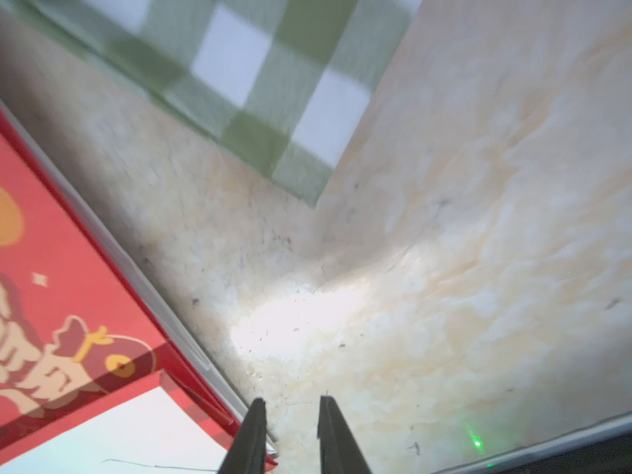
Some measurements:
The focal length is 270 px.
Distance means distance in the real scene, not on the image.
Query: Please determine how far apart pixel 22,78 and pixel 537,171 are.
Result: 0.214 m.
Query: I'd like the distance from the camera to pixel 22,78.
Result: 0.102 m.
Query: Next, the distance between pixel 243,117 and pixel 421,271.
Result: 0.101 m.
Query: How much is the distance from pixel 114,329 to pixel 458,83?
Result: 0.174 m.
Query: Say the depth of pixel 458,83.
Result: 0.109 m.
